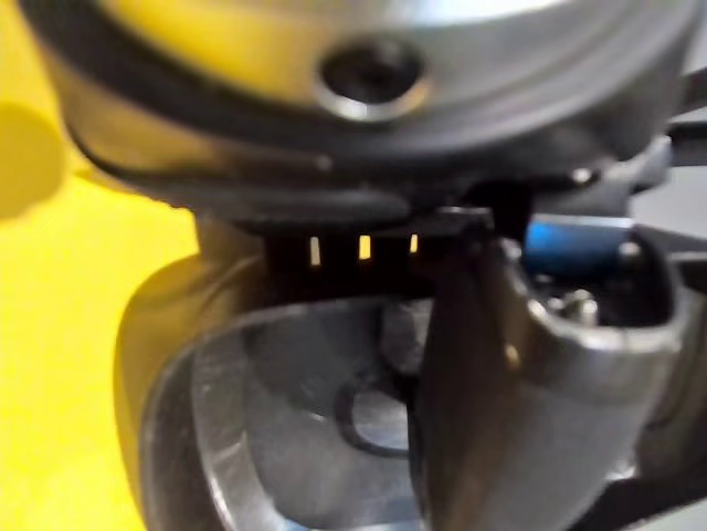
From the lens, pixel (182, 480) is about 4.1 inches away.
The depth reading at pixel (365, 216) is 2.6 inches.
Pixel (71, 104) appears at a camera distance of 1.9 inches.
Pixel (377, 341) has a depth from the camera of 4.7 inches.
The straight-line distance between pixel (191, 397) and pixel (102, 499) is 2.1 inches.
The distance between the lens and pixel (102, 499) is 4.4 inches.
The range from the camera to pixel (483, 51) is 1.7 inches.
